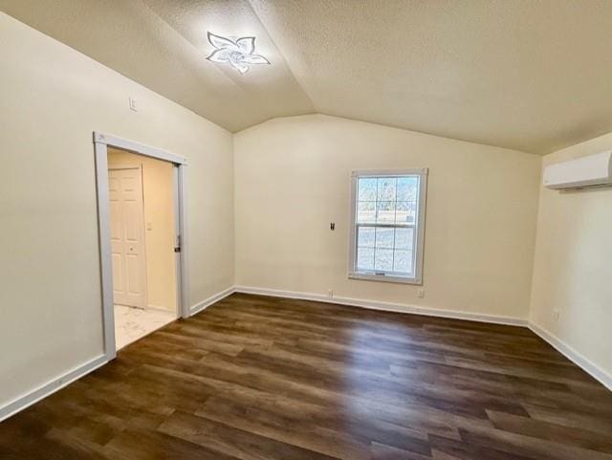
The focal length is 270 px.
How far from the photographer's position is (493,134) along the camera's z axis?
9.62 ft

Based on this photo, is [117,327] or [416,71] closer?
[416,71]

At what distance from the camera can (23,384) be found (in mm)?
1907

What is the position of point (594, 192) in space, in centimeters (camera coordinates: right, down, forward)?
(256, -33, 243)

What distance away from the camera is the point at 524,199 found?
10.6 ft

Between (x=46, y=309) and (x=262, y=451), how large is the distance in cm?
187

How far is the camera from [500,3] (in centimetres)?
129

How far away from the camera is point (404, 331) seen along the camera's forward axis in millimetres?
3164

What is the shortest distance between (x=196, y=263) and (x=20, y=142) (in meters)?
2.13

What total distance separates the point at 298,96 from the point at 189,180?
170cm

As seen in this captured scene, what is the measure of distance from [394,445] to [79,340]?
8.22 ft

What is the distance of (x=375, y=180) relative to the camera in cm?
379

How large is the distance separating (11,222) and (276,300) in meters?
3.00

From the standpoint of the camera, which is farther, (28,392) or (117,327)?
(117,327)

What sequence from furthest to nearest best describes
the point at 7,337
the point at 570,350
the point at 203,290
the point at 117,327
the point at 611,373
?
the point at 203,290 → the point at 117,327 → the point at 570,350 → the point at 611,373 → the point at 7,337

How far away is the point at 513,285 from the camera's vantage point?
335 cm

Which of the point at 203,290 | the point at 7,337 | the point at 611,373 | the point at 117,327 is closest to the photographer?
the point at 7,337

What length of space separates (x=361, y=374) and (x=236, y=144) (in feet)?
11.9

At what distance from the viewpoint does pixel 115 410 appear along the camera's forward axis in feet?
6.18

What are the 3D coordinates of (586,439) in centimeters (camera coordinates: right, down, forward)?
(173, 129, 168)

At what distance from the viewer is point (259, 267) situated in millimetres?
4410

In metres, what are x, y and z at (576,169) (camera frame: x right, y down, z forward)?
(2.40, -0.53, 2.43)
